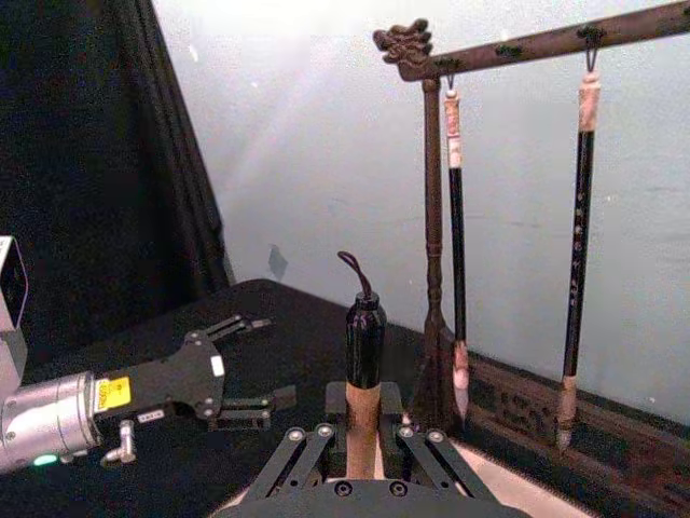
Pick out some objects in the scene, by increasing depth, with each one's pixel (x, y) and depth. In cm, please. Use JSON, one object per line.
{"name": "calligraphy brush", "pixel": [590, 87], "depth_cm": 21.3}
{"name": "calligraphy brush", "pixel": [460, 370], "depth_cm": 33.8}
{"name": "black curtain", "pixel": [107, 199], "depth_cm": 84.4}

